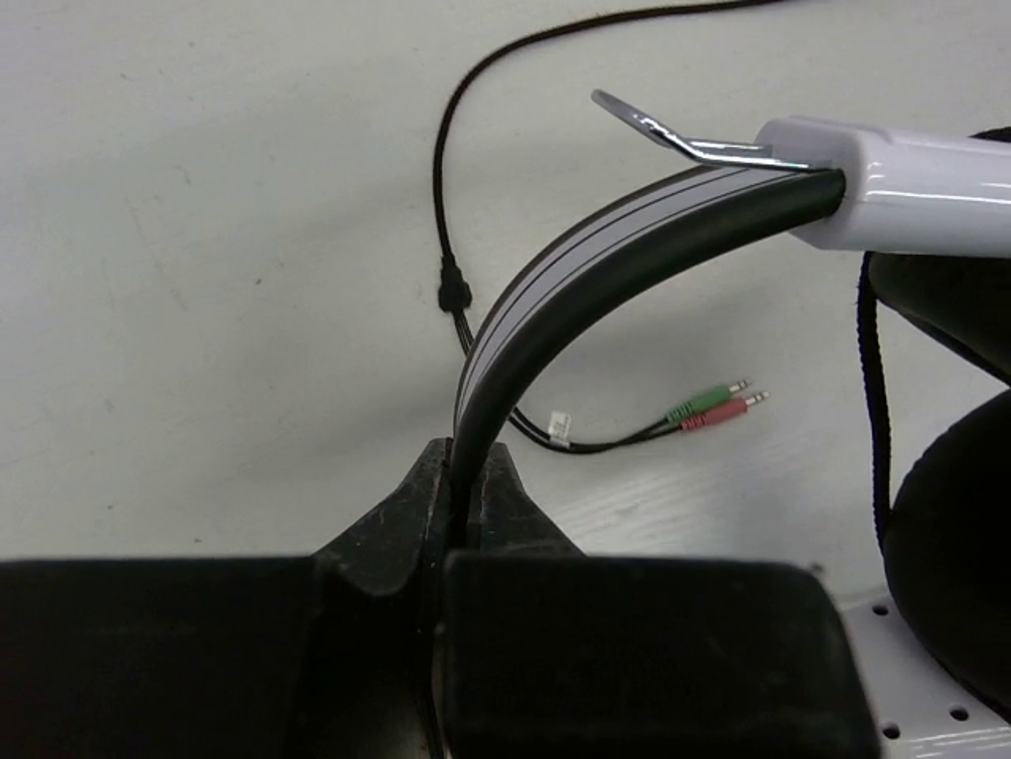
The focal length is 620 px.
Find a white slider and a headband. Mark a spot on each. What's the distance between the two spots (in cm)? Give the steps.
White slider: at (901, 176), depth ≈ 8.9 cm
Headband: at (585, 255), depth ≈ 10.5 cm
Offset in the image plane ≈ 4.4 cm
Depth offset = 10.5 − 8.9 = 1.6 cm
Total distance = √(offset in the image plane² + depth offset²) = √(4.4² + 1.6²) = 4.7 cm
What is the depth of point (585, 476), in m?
0.317
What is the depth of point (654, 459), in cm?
31.7
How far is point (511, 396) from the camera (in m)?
0.107
